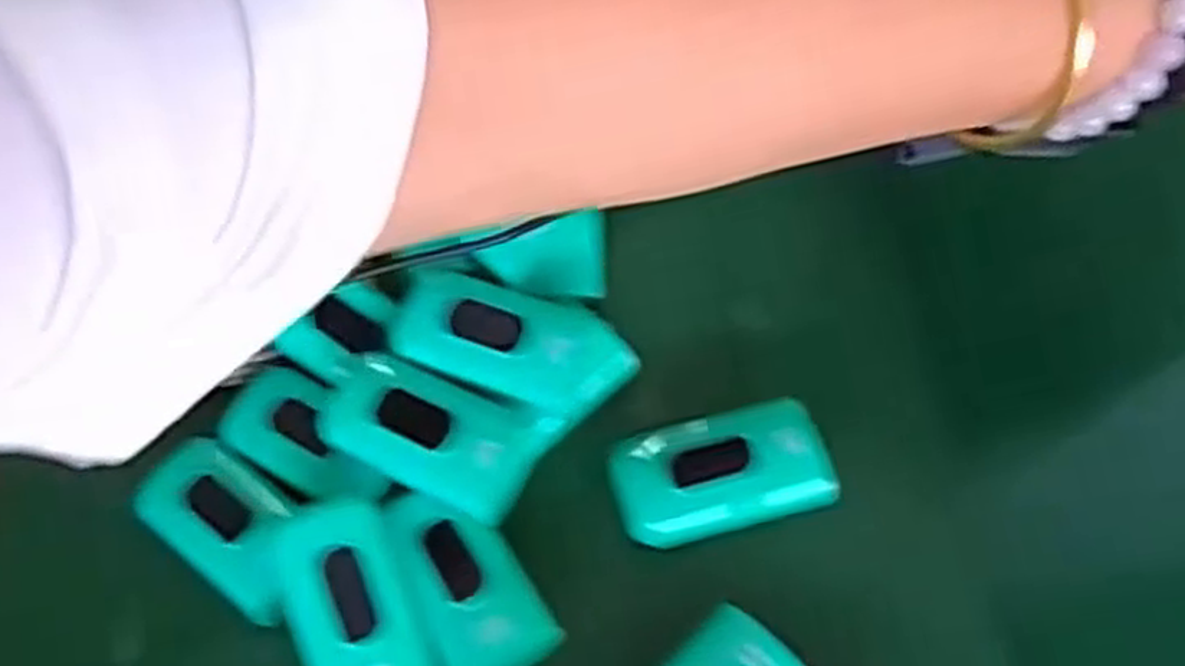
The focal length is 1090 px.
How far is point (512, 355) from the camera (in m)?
0.360
